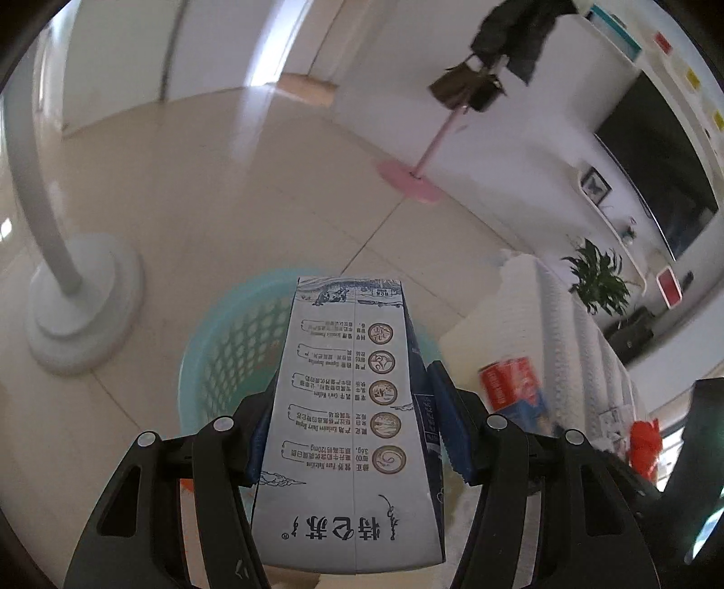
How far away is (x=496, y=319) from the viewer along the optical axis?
14.22 inches

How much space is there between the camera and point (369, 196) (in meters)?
1.123

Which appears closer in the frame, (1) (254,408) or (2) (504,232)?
(1) (254,408)

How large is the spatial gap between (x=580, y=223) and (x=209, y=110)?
2225 millimetres

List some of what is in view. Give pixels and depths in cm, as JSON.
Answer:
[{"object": "tall milk carton", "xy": [349, 422], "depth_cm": 8.8}, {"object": "teal basket", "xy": [213, 345], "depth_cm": 22.2}]

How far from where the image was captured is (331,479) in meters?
0.073

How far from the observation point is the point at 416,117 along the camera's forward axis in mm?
1320

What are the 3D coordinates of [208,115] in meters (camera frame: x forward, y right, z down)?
(1.045, -0.793, -0.950)

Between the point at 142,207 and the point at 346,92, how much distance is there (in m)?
1.361

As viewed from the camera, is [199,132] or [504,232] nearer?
[199,132]

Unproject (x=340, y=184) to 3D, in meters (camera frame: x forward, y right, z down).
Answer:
(1.091, -0.093, -0.479)

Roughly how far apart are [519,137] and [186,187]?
158.9 cm

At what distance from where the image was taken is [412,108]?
1.293m

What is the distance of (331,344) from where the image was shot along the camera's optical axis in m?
0.112

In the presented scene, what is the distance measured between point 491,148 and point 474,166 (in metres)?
0.155

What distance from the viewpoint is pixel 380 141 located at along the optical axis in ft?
4.905

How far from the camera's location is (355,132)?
1.513m

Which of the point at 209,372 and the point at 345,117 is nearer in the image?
the point at 209,372
